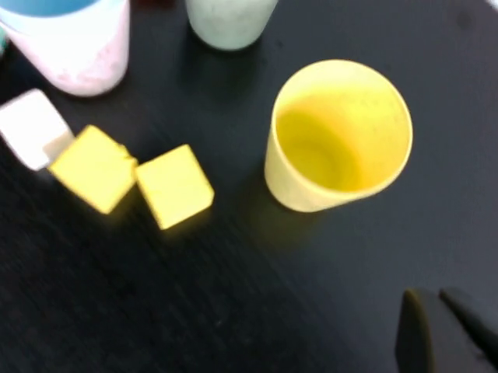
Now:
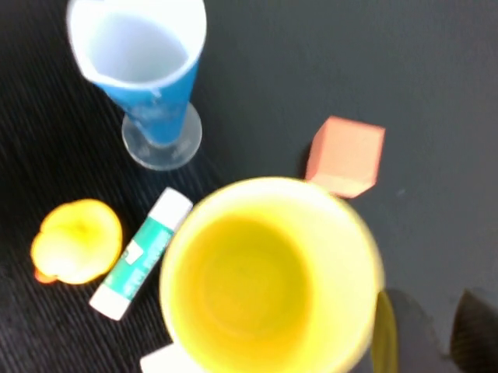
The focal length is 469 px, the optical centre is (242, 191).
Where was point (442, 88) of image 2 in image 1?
out of view
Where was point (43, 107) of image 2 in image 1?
out of view
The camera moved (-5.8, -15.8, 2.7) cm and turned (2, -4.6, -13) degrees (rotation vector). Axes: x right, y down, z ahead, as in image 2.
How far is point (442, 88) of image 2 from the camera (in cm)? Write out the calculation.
Same point in image 1: out of view, so can't triangulate
Estimated depth ≈ 35.6 cm
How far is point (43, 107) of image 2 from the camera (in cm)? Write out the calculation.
Same point in image 1: out of view, so can't triangulate
Estimated depth ≈ 32.0 cm
